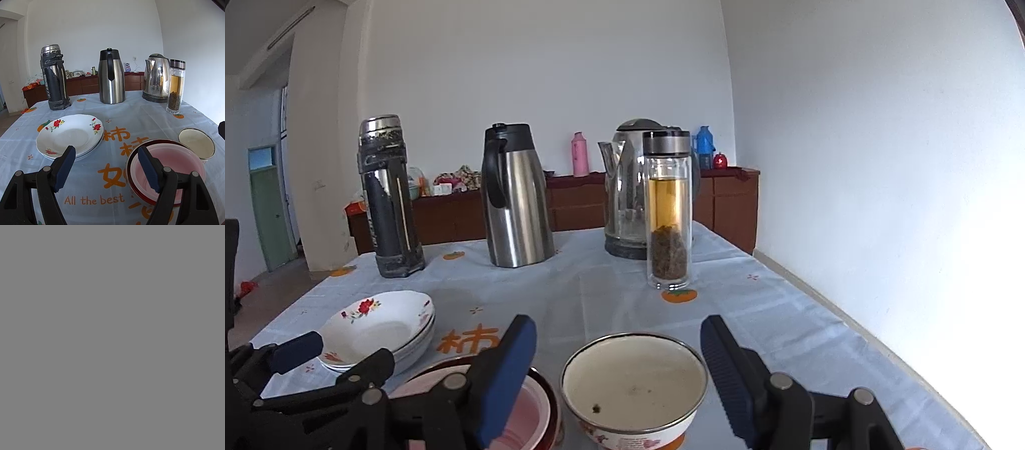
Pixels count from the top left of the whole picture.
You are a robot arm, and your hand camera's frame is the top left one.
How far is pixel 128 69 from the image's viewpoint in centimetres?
234.7

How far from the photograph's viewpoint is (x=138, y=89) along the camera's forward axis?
2.225 meters

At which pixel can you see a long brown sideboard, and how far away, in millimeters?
[86,85], 2087 millimeters

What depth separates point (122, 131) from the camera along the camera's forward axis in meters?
0.307

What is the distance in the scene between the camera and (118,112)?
41.5 centimetres

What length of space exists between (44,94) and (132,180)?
253.4 cm

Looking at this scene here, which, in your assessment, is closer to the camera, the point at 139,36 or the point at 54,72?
the point at 54,72

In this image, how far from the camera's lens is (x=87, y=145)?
0.743 ft

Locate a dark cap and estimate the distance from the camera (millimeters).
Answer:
(177,64), 311 millimeters

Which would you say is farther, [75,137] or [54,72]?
[54,72]

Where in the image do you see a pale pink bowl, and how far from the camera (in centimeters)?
(174, 161), 15.2 centimeters

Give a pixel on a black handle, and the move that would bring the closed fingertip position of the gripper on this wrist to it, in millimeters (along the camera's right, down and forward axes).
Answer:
(111, 77), offset (6, -186, 288)

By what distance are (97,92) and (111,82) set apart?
1764 mm

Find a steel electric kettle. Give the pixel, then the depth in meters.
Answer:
(156, 78), 0.482 meters

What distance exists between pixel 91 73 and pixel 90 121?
7.355 feet

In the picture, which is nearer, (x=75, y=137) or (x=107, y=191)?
(x=107, y=191)

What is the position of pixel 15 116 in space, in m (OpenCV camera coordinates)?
(-3.058, 0.078, 2.327)

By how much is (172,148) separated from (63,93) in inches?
18.76

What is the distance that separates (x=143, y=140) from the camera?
0.262 metres

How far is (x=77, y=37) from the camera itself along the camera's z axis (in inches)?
76.17

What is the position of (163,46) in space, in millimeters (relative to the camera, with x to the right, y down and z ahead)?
(1326, -1703, 2111)

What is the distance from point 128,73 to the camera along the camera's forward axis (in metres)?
2.235

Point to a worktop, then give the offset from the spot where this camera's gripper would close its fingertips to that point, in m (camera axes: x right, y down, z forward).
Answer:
[139, 113], offset (0.112, -0.037, 0.269)
